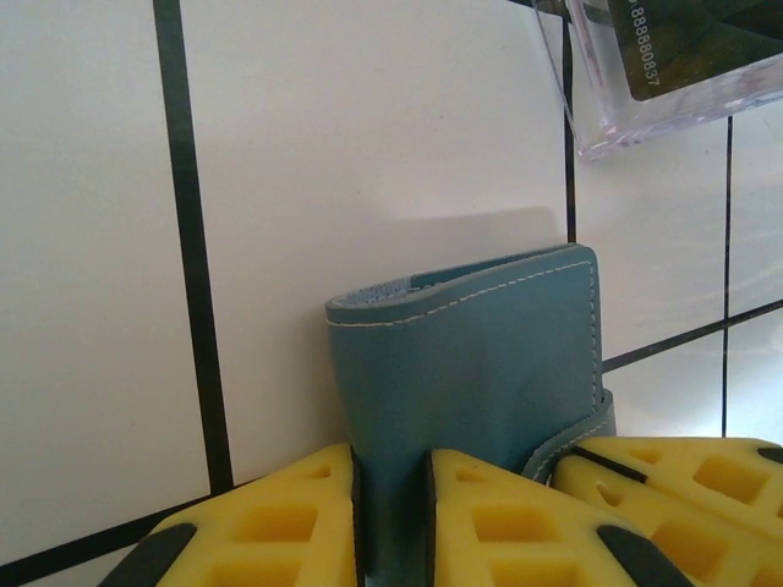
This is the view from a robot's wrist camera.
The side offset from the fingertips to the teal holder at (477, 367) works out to 1.5 cm to the right.
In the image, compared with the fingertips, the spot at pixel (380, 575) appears lower.
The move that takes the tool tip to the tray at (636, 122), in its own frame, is 6.5 cm to the right, 5.7 cm up and 6.9 cm forward.
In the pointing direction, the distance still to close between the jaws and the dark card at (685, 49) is 6.7 cm.
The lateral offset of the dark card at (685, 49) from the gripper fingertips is 7.3 cm to the right.
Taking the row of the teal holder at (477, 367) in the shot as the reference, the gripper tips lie below it.
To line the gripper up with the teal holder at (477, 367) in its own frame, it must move 2.0 cm up.
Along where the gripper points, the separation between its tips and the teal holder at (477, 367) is 0.7 cm.
